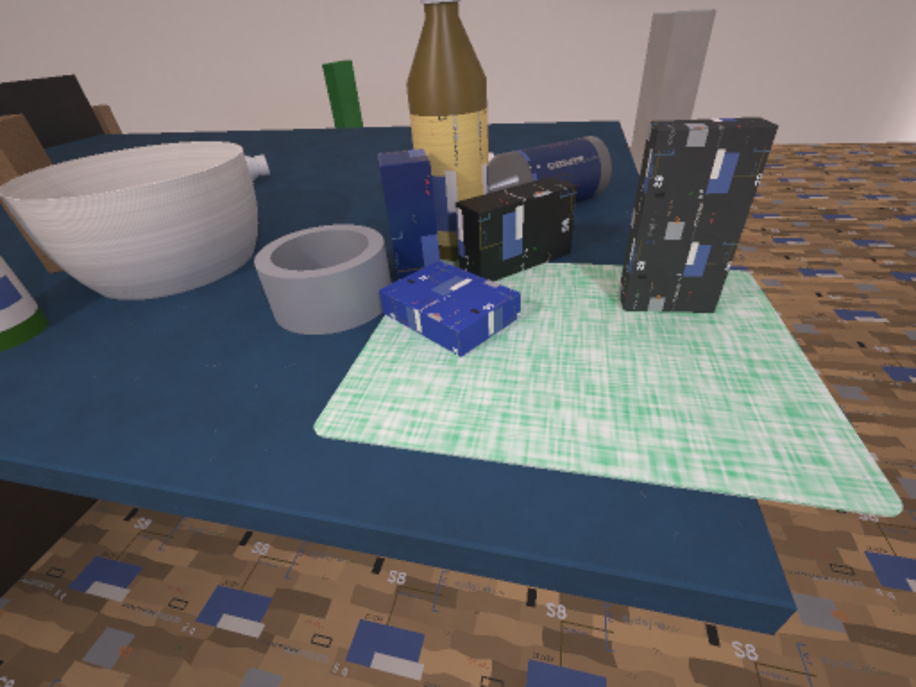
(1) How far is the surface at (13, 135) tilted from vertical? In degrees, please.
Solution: ~0°
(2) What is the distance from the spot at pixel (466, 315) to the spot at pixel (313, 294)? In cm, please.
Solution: ~11.0cm
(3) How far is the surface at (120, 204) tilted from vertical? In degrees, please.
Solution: ~1°
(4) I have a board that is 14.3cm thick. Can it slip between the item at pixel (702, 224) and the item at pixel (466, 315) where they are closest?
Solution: nope
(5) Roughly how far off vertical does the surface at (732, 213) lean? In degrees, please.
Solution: ~0°
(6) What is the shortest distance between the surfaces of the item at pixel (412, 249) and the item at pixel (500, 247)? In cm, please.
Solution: ~1.9cm
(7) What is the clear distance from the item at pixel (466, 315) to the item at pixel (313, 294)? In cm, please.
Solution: ~0.5cm
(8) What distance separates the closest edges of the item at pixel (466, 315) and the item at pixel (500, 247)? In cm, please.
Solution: ~1.7cm
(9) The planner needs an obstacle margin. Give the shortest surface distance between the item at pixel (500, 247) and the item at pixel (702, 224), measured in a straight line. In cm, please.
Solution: ~7.7cm
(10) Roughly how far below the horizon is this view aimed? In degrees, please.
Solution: ~36°
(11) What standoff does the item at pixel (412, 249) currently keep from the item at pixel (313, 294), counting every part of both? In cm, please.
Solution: ~0.6cm
